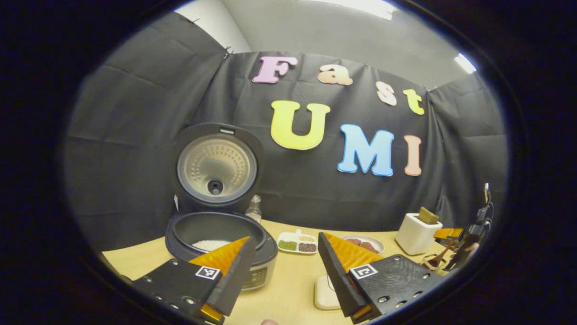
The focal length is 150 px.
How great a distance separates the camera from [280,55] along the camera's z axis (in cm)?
103.6

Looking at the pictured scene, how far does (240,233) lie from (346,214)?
2.355ft

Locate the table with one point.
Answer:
(286, 297)

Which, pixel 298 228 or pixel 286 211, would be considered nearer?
pixel 298 228

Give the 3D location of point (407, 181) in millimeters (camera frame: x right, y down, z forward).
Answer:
(882, 158, 839)

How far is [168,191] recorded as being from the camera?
2.194ft

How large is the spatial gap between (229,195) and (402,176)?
1088 millimetres

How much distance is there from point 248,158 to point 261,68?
1053 millimetres

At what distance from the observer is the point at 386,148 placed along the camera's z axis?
858 mm

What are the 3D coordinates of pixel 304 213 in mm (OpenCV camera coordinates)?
(99, 359, 868)

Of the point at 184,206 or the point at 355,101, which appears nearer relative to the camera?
the point at 184,206

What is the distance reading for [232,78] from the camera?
3.250 ft

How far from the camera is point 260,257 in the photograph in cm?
23.1

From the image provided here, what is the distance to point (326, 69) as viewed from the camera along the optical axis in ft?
3.195

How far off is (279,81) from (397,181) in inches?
47.47

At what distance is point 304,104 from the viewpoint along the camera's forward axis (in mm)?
938

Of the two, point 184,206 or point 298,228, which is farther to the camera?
point 298,228

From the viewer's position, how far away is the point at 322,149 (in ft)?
2.949
